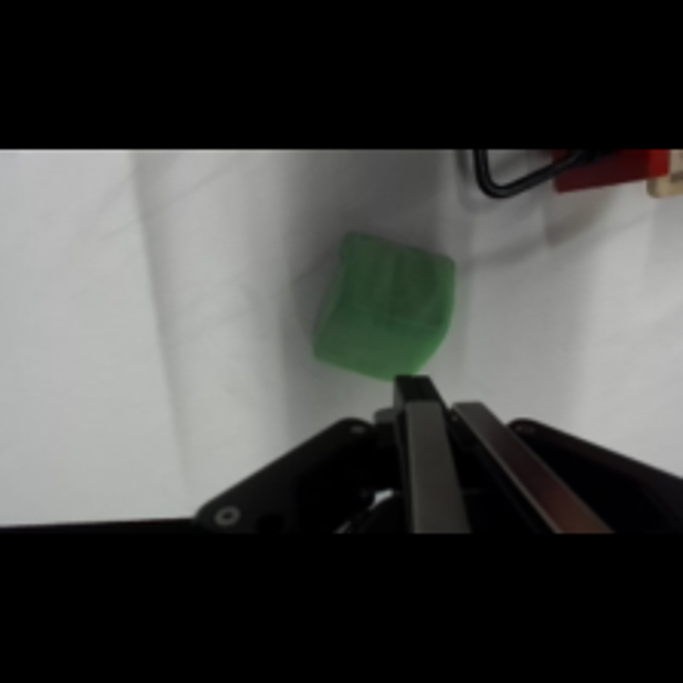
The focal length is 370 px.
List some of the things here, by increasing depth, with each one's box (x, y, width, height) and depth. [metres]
1. red block: [555, 149, 116, 43]; 0.192 m
2. green cube: [314, 235, 140, 146]; 0.246 m

